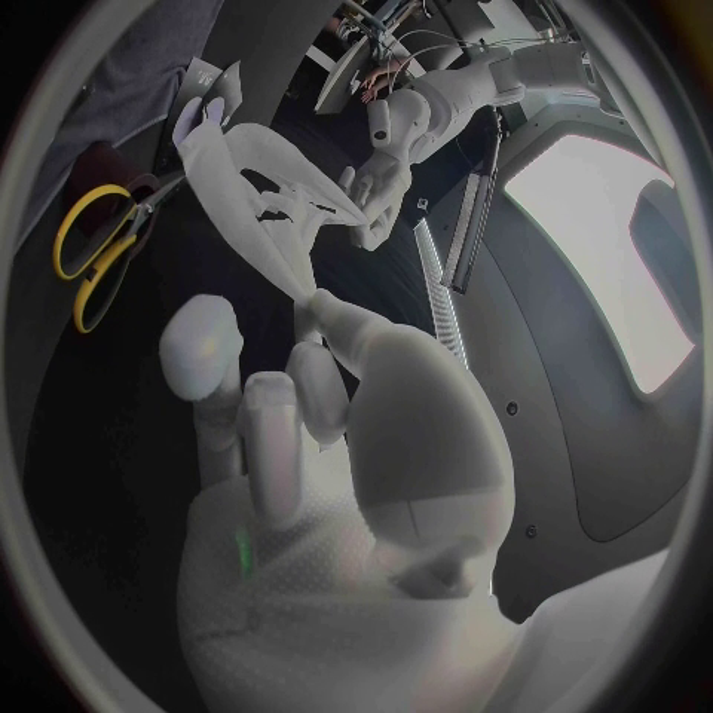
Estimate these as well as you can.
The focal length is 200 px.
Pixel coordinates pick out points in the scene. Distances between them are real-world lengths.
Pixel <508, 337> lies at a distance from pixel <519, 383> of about 0.31 metres.
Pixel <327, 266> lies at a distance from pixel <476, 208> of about 0.85 metres.
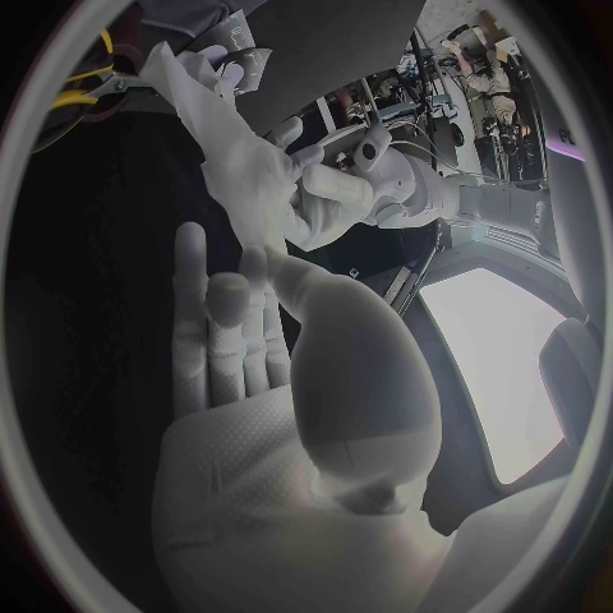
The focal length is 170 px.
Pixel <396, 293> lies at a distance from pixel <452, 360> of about 1.09 metres.
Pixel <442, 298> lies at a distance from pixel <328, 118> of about 1.91 metres.
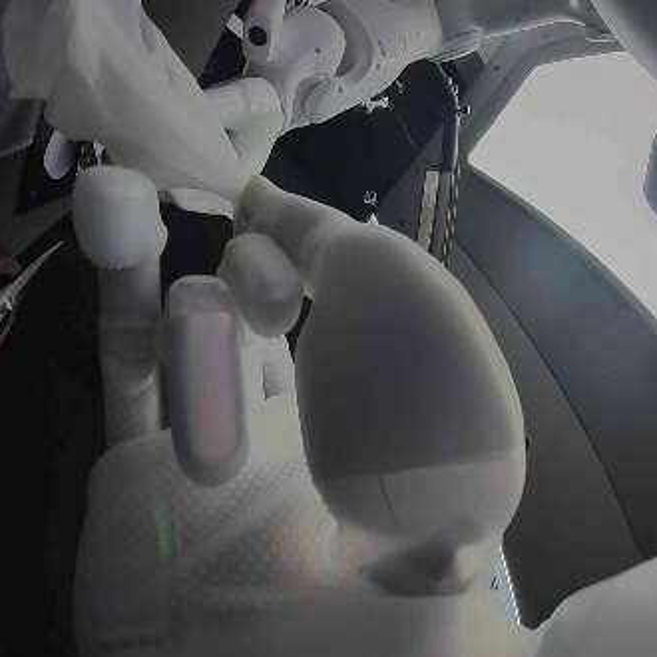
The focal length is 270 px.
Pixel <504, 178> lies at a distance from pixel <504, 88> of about 0.89 metres.
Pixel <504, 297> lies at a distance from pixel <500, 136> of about 1.07 metres.
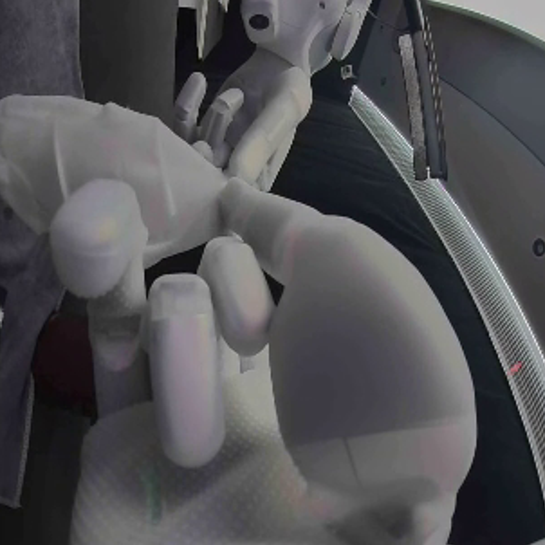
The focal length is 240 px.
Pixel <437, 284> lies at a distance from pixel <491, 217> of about 0.52 metres.
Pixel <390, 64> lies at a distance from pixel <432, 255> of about 1.63 metres.
